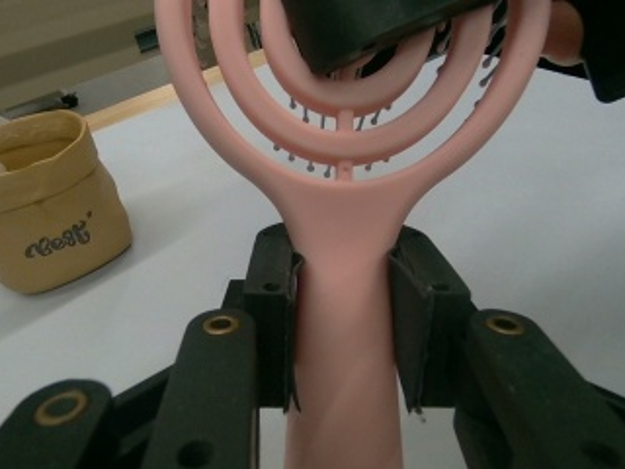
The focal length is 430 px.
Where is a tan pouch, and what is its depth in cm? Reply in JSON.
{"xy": [45, 217], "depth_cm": 21.9}
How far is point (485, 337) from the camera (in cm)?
6.2
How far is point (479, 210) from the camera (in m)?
0.260
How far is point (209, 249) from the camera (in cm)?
26.1
